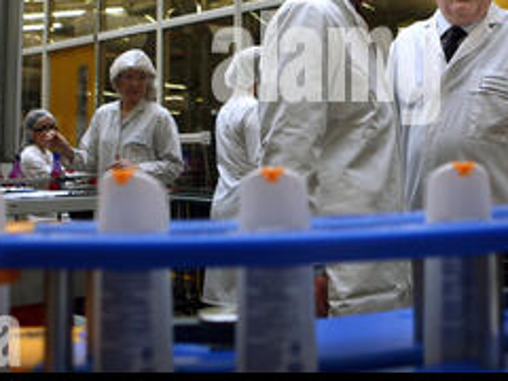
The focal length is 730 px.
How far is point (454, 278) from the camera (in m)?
0.860
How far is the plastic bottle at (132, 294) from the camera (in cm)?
79.7
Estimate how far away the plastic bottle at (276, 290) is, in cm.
79.9
